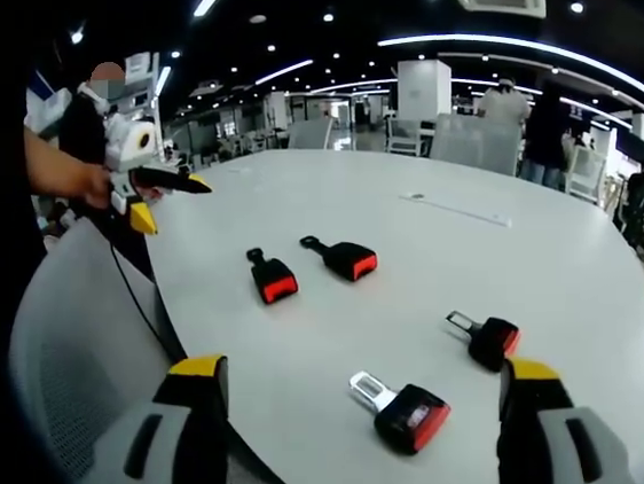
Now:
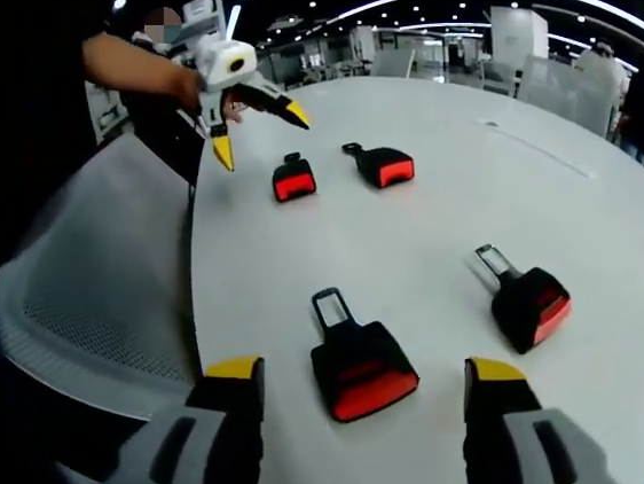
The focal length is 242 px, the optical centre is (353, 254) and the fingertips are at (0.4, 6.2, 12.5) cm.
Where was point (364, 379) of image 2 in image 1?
[420, 419]
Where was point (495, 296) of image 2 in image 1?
[469, 345]
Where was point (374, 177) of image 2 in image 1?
[346, 272]
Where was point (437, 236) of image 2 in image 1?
[412, 313]
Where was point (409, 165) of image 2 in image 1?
[373, 258]
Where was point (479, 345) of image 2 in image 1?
[472, 382]
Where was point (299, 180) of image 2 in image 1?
[284, 283]
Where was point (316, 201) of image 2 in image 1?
[300, 299]
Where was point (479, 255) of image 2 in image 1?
[449, 320]
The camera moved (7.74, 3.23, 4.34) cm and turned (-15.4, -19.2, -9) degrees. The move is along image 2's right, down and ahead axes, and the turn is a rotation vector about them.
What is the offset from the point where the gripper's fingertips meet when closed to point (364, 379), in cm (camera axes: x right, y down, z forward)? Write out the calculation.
In image 1: (420, 419)
Lens distortion: large, but it has little effect on this depth
Without the rotation = (420, 419) rotated by (15.4, 19.2, 9) degrees = (479, 365)
Disparity in x = 479 - 364 = 115 px
Pixels from centre = 479 - 353 = 126 px
Depth = (focal length * move right - pixels from centre * move ahead) / disparity = (242 * 7.74 - 126 * 4.34) / 115 = (1873.08 - 546.84) / 115 = 1326.24 / 115 = 11.5 cm
Right of the camera ≈ 0.6 cm
Down from the camera ≈ 6.6 cm
From the fingertips = (right, down, depth) - fingertips = (0.6, 6.6, 11.5) - (0.4, 6.2, 12.5) = (0.2, 0.4, -1.0) cm
If I closed now, would that point be between the fingertips? yes
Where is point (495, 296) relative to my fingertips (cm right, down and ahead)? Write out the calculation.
In image 1: (469, 345)
Lens distortion: large, but it has little effect on this depth
Without the rotation = (469, 345) rotated by (15.4, 19.2, 9) degrees = (562, 315)
Disparity in x = 562 - 495 = 67 px
Pixels from centre = 562 - 353 = 209 px
Depth = (focal length * move right - pixels from centre * move ahead) / disparity = (242 * 7.74 - 209 * 4.34) / 67 = (1873.08 - 907.06) / 67 = 966.02 / 67 = 14.4 cm
Right of the camera ≈ 9.7 cm
Down from the camera ≈ 2.9 cm
From the fingertips = (right, down, depth) - fingertips = (9.7, 2.9, 14.4) - (0.4, 6.2, 12.5) = (9.3, -3.3, 1.9) cm
If I closed now, would that point be between the fingertips? no
